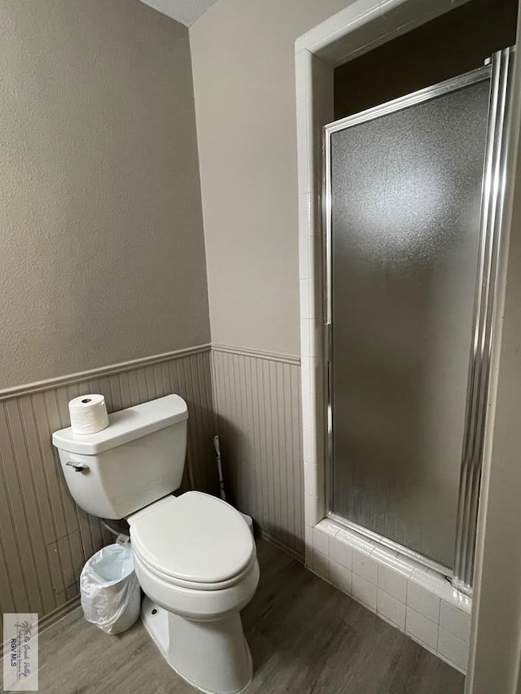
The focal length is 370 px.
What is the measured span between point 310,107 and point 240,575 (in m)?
1.49

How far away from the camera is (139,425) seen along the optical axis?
1.40 m

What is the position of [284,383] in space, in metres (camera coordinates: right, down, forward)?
(0.10, 0.15, 1.56)

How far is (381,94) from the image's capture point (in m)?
1.74

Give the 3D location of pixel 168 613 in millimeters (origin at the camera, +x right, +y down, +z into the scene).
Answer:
(-328, 947, 1313)

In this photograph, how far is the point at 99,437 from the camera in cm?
130

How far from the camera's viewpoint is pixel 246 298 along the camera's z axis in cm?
163

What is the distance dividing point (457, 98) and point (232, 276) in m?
1.00

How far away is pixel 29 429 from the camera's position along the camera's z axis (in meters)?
1.30

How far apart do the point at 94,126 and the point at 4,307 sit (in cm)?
73

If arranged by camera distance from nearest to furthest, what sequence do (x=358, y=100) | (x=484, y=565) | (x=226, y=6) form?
(x=484, y=565)
(x=226, y=6)
(x=358, y=100)

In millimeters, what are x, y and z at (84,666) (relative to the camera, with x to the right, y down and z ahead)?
(-607, 1101, 1275)

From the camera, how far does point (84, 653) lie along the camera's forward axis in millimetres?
1321

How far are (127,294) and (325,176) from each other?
888 mm

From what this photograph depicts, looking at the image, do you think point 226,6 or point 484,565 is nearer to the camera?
point 484,565

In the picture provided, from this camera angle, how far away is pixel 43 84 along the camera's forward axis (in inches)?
48.4

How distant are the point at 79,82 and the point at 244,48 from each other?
62 centimetres

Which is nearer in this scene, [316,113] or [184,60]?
[316,113]

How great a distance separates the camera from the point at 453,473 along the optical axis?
1195 mm

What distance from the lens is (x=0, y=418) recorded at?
1.23 m

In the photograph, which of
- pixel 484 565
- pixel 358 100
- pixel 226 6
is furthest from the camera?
pixel 358 100

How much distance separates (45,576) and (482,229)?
1882 millimetres

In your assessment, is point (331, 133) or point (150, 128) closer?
point (331, 133)
